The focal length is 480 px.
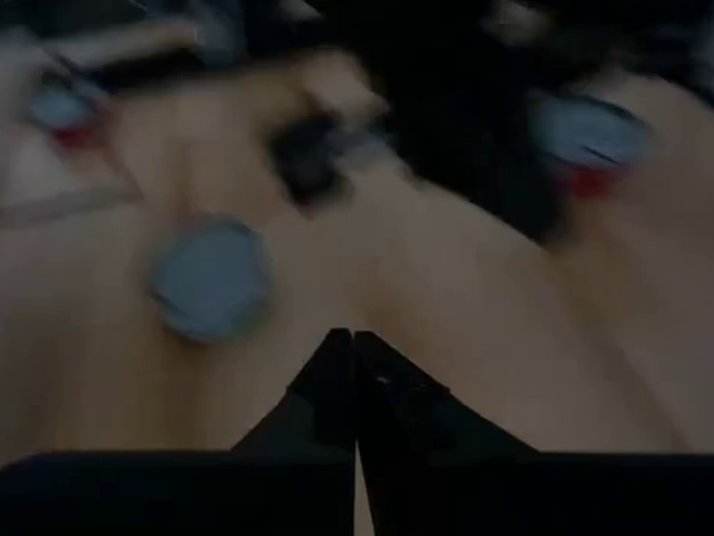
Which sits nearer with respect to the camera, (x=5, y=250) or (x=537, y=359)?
(x=537, y=359)

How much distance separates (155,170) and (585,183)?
375 mm

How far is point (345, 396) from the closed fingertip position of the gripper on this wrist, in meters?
0.037

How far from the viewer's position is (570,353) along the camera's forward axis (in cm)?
29.9

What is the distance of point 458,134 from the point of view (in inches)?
7.88

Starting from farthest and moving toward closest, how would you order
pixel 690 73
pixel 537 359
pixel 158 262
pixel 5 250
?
pixel 690 73, pixel 5 250, pixel 158 262, pixel 537 359

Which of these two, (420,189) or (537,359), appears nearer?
(537,359)

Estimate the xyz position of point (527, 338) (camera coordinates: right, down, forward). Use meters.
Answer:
(0.105, 0.044, 0.308)

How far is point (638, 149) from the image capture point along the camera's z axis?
1.207 ft

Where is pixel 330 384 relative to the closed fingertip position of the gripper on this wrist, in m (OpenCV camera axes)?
(-0.005, -0.001, -0.033)

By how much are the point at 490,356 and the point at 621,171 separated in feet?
0.585

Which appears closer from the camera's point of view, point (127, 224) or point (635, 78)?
point (127, 224)

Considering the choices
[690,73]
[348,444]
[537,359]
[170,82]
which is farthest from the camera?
[170,82]

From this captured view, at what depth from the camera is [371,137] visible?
0.222 meters

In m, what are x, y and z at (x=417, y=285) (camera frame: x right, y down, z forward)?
(0.041, 0.012, 0.341)

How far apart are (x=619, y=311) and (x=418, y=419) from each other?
0.964 ft

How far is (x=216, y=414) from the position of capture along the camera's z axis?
28.5cm

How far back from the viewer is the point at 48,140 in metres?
0.502

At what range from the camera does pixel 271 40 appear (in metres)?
0.559

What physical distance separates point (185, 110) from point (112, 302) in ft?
0.864

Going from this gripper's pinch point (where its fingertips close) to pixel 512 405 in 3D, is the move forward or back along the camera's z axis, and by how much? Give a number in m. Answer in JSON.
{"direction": "forward", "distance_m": 0.170}

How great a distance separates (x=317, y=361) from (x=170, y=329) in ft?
0.896

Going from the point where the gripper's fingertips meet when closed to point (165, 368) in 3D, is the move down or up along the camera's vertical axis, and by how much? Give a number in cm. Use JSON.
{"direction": "down", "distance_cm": 4.6}

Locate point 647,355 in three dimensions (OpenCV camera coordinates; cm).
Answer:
(17.0, 5.1, 29.6)

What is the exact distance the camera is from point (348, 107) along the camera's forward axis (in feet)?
1.624

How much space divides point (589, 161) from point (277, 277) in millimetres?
243

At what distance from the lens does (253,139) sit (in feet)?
1.547
